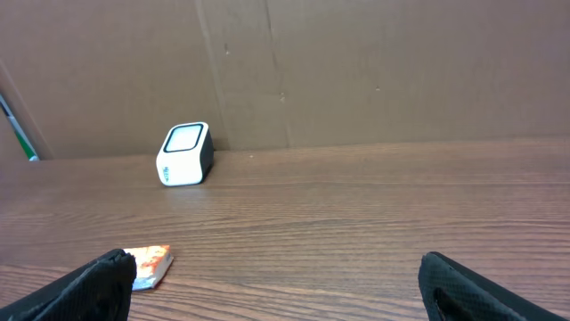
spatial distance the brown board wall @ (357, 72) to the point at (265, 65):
18.4 centimetres.
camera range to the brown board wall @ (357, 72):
55.5 centimetres.
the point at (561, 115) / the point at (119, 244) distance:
76.6 centimetres.
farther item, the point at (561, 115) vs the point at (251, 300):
The point at (561, 115).
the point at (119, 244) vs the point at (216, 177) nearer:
The point at (119, 244).
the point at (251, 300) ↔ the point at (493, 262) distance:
25.8 centimetres.
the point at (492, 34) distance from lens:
47.5 centimetres.
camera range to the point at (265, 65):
59.1 centimetres.
